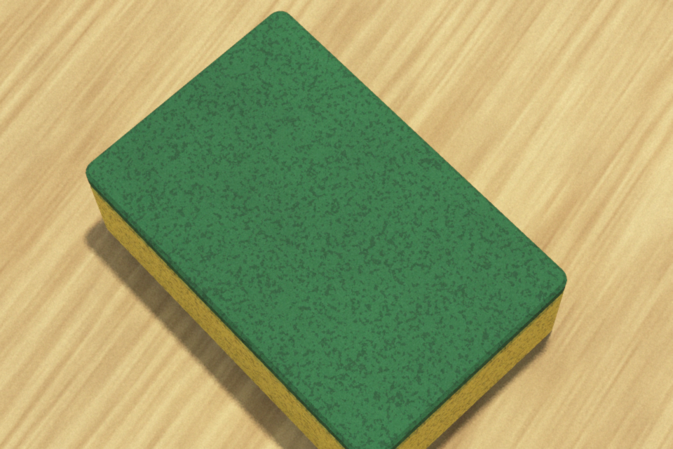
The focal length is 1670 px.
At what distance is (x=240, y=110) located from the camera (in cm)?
44.5

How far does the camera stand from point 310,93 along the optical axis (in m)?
0.446

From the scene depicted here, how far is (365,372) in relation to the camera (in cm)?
41.6

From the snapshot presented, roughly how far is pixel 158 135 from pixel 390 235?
0.068m

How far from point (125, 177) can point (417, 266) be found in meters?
0.081

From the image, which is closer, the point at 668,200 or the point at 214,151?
the point at 214,151

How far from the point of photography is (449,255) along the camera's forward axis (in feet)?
1.403

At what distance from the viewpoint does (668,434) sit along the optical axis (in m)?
0.447

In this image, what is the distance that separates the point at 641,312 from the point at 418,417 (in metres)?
0.084

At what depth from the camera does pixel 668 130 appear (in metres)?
0.481

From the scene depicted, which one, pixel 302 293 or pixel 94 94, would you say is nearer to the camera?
pixel 302 293

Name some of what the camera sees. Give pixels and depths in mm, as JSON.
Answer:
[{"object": "sponge", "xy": [326, 244], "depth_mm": 429}]

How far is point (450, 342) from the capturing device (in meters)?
0.419

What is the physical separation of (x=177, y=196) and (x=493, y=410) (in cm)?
10.3

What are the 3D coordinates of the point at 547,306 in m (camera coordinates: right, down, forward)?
(0.054, 0.021, 0.430)

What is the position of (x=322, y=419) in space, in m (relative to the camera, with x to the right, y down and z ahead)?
(-0.004, 0.048, 0.412)

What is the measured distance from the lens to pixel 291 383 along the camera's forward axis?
415 millimetres

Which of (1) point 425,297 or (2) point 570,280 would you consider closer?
(1) point 425,297
